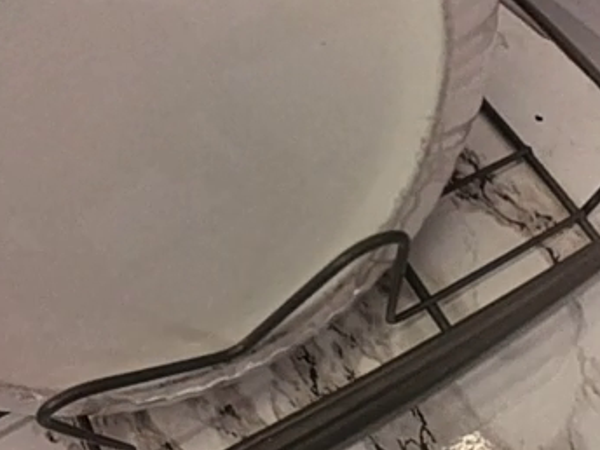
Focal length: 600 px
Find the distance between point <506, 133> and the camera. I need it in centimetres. That's 20.8 centimetres.
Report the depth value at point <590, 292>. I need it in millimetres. About 177 millimetres from the camera.
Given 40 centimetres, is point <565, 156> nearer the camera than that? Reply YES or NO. YES
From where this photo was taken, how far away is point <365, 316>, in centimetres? That's 18.5 centimetres.
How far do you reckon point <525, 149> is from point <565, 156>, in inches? About 0.6 inches apart.
